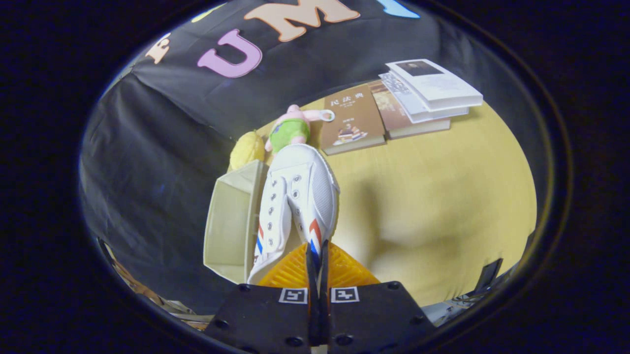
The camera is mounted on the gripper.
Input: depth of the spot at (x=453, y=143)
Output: 26.8 centimeters.
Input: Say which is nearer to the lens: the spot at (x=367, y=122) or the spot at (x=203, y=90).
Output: The spot at (x=367, y=122).
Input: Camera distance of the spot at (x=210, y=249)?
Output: 30.7 centimeters.
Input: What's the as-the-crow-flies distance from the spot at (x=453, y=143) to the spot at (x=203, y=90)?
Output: 110.3 centimeters.
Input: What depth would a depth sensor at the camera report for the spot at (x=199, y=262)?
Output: 56.9 centimeters.
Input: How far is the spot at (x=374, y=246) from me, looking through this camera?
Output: 29.0 centimeters.
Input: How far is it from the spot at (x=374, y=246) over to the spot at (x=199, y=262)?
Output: 86.6 centimeters.
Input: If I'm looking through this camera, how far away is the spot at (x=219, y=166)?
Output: 86.1 centimeters.
